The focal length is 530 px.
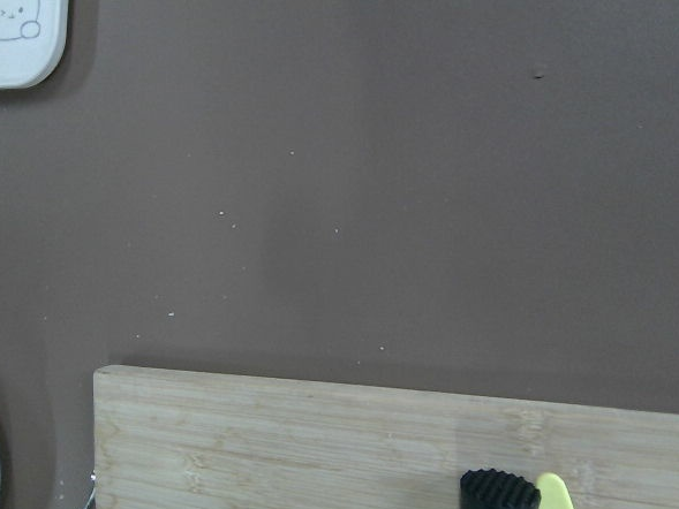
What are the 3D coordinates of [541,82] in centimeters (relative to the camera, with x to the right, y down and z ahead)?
(9.4, -8.0, 24.8)

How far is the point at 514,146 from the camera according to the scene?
0.252 m

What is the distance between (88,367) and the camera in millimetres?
343

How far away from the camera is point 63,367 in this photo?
0.350 meters

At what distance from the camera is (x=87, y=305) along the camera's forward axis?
0.343 metres

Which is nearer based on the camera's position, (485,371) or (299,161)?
(485,371)

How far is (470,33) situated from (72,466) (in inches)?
13.90

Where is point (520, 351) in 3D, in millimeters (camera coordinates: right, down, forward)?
(85, 46, 250)

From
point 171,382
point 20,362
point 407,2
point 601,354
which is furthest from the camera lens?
point 20,362

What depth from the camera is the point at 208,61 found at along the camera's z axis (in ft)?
1.025

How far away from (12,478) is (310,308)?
0.841ft

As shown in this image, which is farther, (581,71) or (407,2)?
(407,2)

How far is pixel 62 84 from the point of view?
1.154 ft

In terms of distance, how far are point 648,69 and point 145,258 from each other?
284 mm

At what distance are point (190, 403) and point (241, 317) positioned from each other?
0.054m

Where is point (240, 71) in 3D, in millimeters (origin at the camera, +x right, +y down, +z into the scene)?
(-57, -104, 305)

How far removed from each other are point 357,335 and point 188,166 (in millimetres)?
143

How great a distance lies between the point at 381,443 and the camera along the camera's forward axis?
0.255 m

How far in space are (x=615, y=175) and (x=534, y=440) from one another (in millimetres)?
122

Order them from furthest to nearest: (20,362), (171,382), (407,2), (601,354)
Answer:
(20,362) → (171,382) → (407,2) → (601,354)

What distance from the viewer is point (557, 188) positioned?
0.245 metres

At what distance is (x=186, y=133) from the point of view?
31.8 centimetres
